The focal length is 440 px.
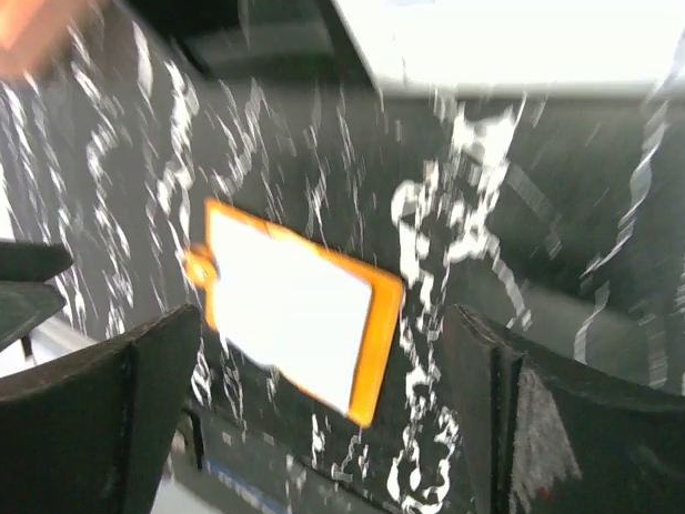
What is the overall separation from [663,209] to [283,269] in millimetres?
195

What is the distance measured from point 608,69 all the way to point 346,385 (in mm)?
208

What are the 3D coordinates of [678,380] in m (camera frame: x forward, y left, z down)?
(0.172, -0.135, 0.050)

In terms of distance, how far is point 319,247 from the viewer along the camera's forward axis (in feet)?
0.869

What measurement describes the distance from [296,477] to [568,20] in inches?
13.49

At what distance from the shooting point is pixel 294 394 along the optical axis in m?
0.315

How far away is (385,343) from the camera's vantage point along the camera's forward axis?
0.816 feet

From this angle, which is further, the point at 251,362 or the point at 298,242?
the point at 251,362

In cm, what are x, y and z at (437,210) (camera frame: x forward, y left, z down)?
(21.5, -4.7, -2.3)

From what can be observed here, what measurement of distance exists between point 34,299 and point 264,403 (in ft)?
0.621

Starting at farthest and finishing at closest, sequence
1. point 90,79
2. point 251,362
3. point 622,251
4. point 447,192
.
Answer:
point 90,79 > point 251,362 > point 447,192 > point 622,251

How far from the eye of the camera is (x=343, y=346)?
0.262 m

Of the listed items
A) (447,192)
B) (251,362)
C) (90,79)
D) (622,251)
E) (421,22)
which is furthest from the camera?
(90,79)

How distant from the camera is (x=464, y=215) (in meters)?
0.208

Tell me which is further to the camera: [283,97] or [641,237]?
[283,97]

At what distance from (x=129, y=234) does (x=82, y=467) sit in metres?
0.351

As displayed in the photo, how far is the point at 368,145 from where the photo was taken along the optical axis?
22.9 cm

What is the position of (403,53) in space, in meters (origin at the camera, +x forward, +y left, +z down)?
(0.163, -0.023, -0.076)

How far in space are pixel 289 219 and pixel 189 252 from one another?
11.4 cm

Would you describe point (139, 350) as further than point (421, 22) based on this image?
No

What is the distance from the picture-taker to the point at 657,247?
16.6 cm

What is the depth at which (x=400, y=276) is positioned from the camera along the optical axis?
23.8 cm

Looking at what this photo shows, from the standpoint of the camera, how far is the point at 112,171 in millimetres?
384
